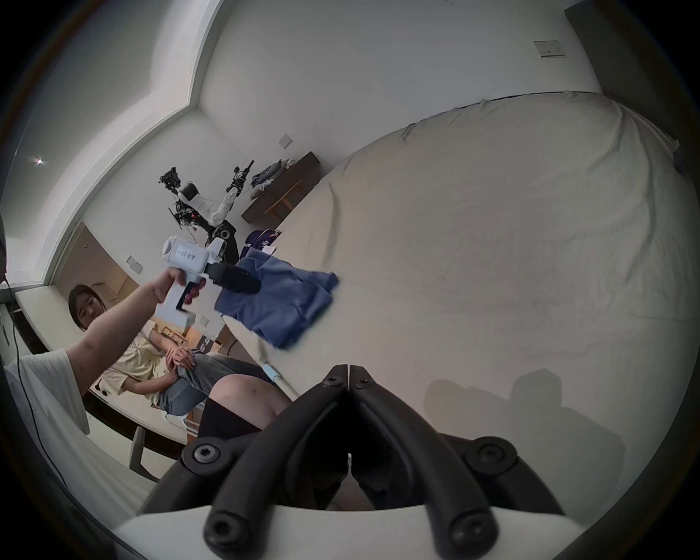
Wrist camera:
(1) Which one is more distant from the lens: the point at 437,214 or the point at 414,109? Tell me briefly.
Solution: The point at 414,109 is farther.
(2) which one closer to camera, the point at 399,125 or the point at 335,323? Tell me briefly.
Solution: The closer one is the point at 335,323.
(3) The point at 454,113 — depth? (in mm) Tell me briefly.
Solution: The camera is 779 mm from the point at 454,113.
(4) Estimate how far the point at 335,323 lies from the point at 179,313 in the physical scene. (in mm) Tell me briefly.
Solution: Somewhere around 334 mm.
(5) In the actual world, the point at 399,125 is how far from the point at 414,109? (in mm) Tell me briefly.
Solution: They're about 168 mm apart.
